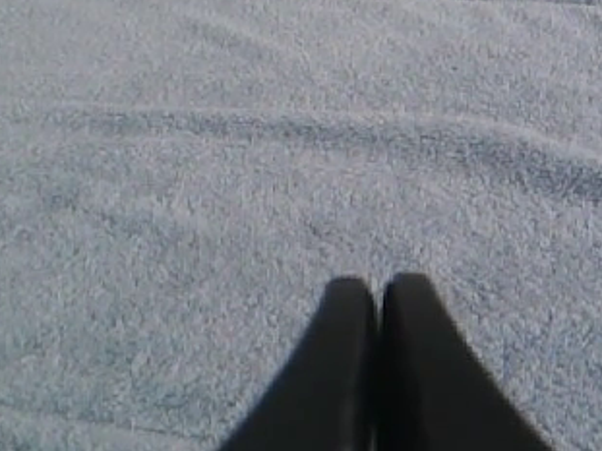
The distance between the lens and pixel (467, 192) is 409 mm.
In this image, the depth of pixel (424, 391) is roughly 90 mm.
The estimated depth of pixel (68, 215) from the camera is 429 mm.
In this image, the depth of pixel (37, 291) is roughly 397 mm.
Checking pixel (409, 122) against pixel (455, 368), the one with less depth is pixel (455, 368).
